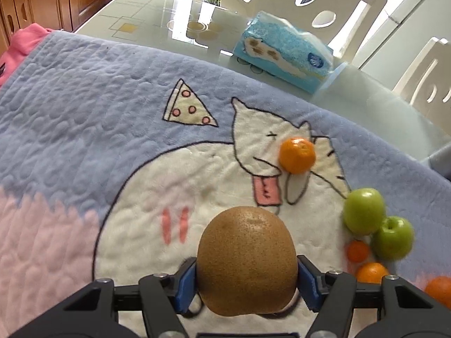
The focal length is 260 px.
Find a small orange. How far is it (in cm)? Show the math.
Pixel: (297, 153)
Opposite edges: (278, 155), (315, 155)
Apparent size = 315 - 278 = 37 px
True size ~ 3.6 cm
Distance = focal length * true size / apparent size = 260 * 3.6 / 37 = 25.3 cm
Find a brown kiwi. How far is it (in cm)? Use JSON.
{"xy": [246, 268], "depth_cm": 11.7}
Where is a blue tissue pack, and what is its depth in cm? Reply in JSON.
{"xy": [293, 54], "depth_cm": 30.3}
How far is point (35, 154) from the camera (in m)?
0.173
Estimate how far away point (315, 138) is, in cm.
28.3
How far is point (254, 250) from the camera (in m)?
0.119
